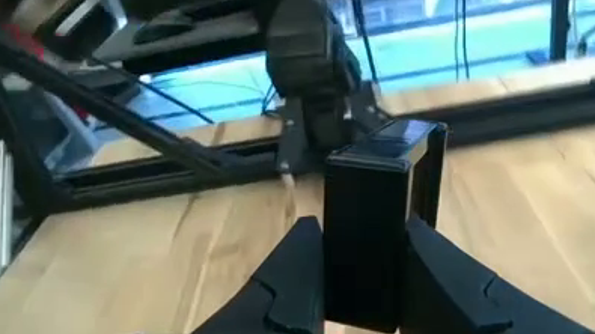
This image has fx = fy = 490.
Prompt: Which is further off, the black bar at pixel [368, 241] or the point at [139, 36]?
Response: The point at [139, 36].

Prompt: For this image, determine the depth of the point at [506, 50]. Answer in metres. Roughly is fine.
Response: 2.87 metres.

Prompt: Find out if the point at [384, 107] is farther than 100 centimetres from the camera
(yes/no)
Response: No.

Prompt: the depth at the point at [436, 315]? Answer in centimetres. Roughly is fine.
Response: 7 centimetres.

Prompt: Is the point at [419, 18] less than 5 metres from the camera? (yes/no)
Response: Yes.

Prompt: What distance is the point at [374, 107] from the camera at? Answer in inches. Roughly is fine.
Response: 24 inches.

